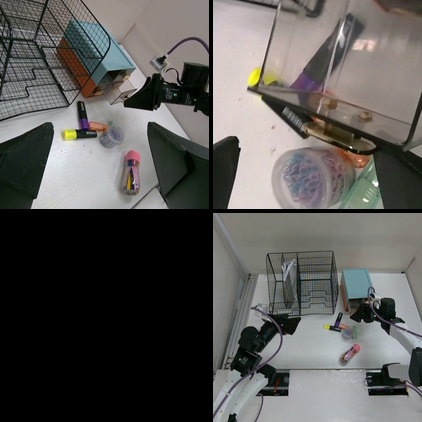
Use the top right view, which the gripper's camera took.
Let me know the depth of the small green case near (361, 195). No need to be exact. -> 23 cm
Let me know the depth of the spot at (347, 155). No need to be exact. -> 25 cm
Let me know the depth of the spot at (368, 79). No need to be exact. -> 25 cm
